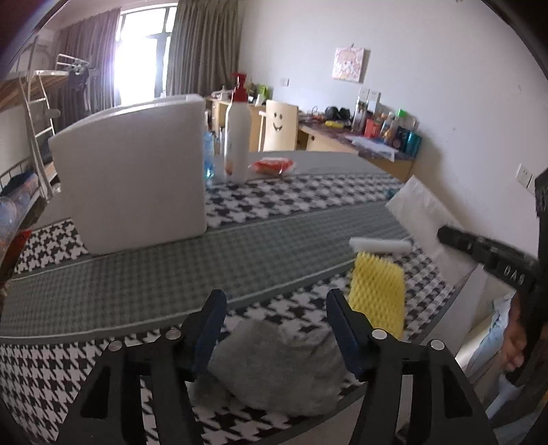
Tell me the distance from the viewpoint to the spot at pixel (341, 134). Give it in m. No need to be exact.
0.97 m
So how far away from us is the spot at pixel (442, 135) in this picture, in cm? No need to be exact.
79 cm
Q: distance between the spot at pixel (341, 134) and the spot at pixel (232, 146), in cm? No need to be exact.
86 cm
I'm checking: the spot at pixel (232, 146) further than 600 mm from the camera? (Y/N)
N
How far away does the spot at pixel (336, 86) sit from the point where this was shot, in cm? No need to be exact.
131 cm
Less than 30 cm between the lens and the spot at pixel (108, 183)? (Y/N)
Y
